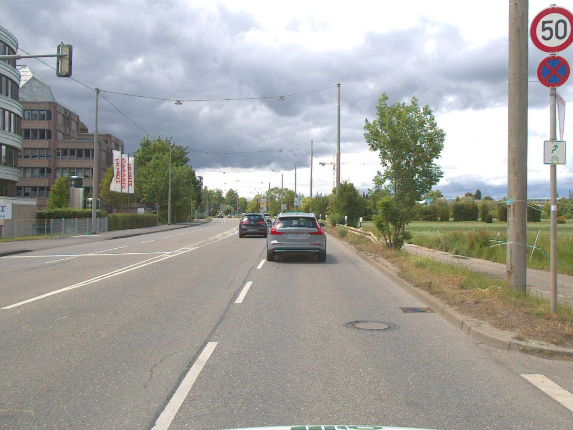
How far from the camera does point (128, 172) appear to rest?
208ft

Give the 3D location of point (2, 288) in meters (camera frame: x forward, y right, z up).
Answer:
(12.54, -6.04, -1.50)

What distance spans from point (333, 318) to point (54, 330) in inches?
149

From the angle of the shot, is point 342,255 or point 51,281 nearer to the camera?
point 51,281

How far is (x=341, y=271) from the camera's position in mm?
15404

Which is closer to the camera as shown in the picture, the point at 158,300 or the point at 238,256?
the point at 158,300

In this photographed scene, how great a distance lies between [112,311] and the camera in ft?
29.6

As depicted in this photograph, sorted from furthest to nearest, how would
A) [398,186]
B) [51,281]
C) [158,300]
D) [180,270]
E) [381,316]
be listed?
[398,186], [180,270], [51,281], [158,300], [381,316]

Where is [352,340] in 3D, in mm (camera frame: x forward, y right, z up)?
(7092, 819, -1468)

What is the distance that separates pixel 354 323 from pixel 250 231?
85.9 feet

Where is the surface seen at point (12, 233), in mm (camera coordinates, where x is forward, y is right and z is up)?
(42300, -19659, -1256)

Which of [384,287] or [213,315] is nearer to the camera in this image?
[213,315]

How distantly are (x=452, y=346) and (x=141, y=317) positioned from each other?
175 inches

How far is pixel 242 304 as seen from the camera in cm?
981

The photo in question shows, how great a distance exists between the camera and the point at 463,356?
6.46 metres

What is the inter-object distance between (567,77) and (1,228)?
3872 cm

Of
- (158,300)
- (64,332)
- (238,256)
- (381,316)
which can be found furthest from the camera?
(238,256)

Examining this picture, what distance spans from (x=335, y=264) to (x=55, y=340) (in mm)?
11072

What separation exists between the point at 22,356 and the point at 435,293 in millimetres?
6547

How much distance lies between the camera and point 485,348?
6.83m

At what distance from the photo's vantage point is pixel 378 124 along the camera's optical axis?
64.0ft

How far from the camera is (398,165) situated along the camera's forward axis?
59.9 feet

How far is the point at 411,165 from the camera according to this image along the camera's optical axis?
2098 centimetres
